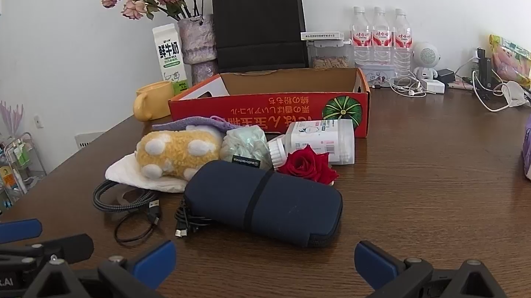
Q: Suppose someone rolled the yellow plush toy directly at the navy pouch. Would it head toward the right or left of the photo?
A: right
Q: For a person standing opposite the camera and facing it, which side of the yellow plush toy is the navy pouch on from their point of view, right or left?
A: left
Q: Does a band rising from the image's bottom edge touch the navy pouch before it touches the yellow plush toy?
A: yes
